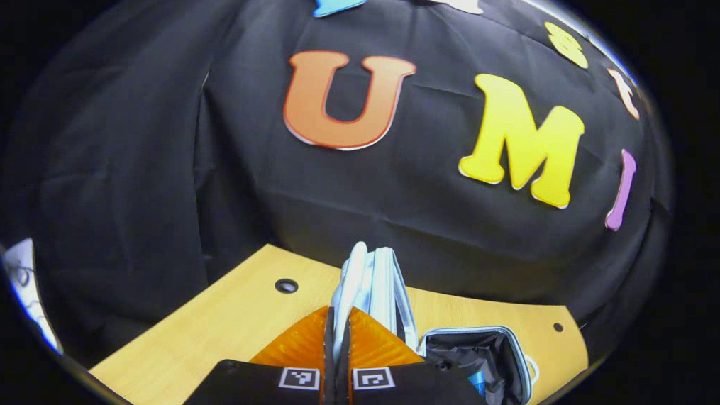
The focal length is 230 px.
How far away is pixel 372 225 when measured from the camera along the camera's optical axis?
53.2 centimetres

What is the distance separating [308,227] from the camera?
1.851 ft

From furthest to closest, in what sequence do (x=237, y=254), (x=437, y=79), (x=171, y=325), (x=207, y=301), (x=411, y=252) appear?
(x=237, y=254), (x=411, y=252), (x=437, y=79), (x=207, y=301), (x=171, y=325)

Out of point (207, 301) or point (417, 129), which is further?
point (417, 129)

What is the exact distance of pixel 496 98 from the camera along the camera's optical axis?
0.392 metres

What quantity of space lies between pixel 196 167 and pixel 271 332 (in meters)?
0.519

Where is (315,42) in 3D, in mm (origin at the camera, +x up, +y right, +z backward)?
(478, -105, -439)

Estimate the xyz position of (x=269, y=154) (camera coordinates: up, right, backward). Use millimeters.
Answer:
(139, -228, -526)

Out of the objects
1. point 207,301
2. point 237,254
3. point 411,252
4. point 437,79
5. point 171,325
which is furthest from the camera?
point 237,254

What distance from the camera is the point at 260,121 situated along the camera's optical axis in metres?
0.501

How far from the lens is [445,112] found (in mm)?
433

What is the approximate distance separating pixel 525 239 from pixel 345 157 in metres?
0.508

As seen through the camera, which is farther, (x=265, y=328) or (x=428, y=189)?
(x=428, y=189)

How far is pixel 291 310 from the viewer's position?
388 millimetres

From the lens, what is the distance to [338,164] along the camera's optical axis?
0.508m

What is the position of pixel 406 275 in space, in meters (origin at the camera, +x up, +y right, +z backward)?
(-0.217, 0.124, -0.555)

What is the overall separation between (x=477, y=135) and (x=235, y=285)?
64.9 cm

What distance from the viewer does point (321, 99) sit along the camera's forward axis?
0.475 m

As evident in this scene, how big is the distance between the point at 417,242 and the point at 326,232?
22.8 centimetres

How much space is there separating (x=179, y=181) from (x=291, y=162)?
32.9 centimetres

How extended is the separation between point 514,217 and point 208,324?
0.700 m

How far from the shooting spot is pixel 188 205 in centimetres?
50.5

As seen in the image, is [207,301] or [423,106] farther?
[423,106]
